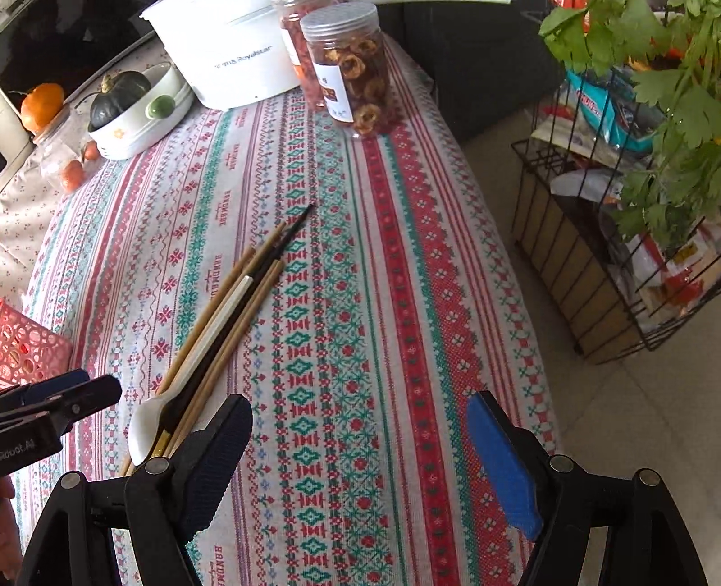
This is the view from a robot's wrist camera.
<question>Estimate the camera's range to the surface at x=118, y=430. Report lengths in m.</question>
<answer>0.200 m.</answer>
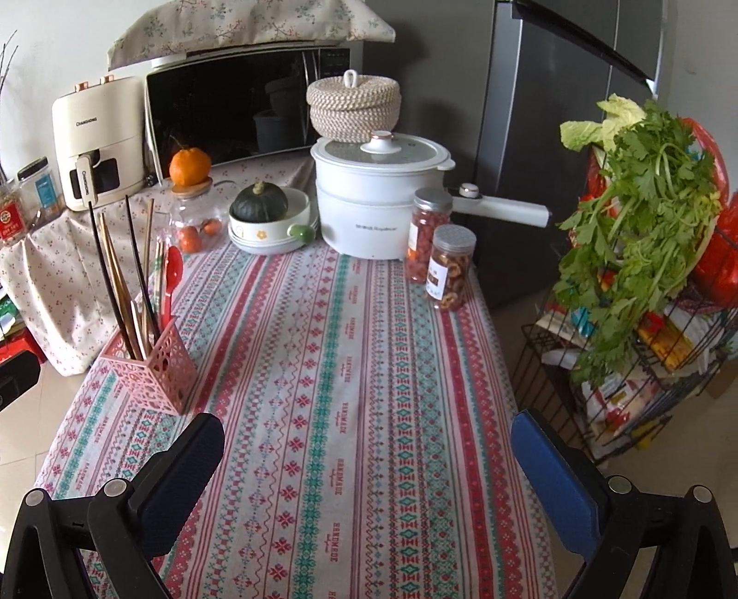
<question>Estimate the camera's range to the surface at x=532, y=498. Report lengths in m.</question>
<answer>0.288 m.</answer>
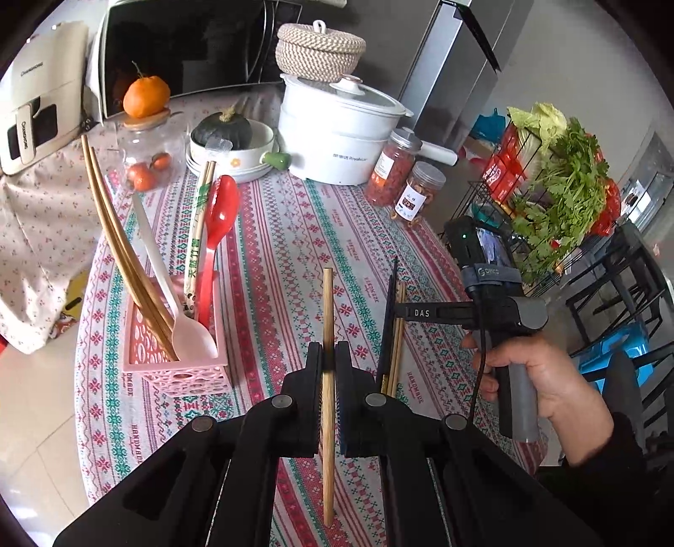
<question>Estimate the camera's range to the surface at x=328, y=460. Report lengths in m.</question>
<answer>0.108 m.</answer>
